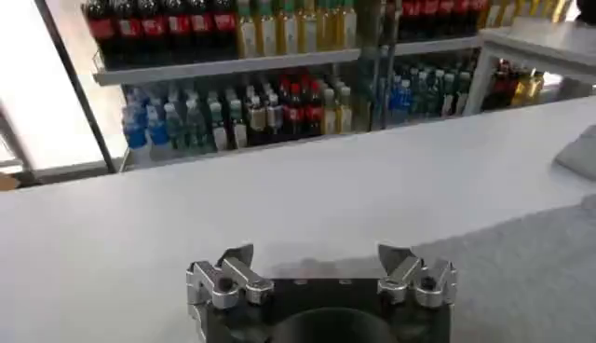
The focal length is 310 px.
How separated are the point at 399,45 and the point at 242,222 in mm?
1101

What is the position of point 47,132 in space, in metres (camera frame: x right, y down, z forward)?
(-1.313, -0.223, 1.593)

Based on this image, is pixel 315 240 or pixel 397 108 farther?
pixel 397 108

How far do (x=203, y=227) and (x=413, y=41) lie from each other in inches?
45.75

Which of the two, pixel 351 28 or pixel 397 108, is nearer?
pixel 351 28

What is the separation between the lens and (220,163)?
0.365m

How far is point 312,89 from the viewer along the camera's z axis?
1.170 metres

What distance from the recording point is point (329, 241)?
10.21 inches

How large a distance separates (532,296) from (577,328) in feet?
0.085

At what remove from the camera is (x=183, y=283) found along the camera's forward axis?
0.746ft

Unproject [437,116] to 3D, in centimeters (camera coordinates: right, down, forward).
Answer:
(62.2, -26.3, 137.8)

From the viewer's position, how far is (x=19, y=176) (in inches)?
64.37

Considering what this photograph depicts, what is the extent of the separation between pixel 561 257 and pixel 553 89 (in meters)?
1.669

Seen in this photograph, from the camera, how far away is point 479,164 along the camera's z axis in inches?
13.86

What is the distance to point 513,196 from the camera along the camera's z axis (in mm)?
304

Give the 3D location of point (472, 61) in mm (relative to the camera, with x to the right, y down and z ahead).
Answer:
(810, -533, 1424)

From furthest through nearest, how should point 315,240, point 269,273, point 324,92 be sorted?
point 324,92
point 315,240
point 269,273

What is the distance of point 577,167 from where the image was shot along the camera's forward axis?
0.337 metres

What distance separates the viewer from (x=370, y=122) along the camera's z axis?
119.2cm

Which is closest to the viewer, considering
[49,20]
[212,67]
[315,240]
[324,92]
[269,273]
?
[269,273]

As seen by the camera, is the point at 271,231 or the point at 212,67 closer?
the point at 271,231

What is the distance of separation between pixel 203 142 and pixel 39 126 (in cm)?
107.0

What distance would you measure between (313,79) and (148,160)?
69.1 cm
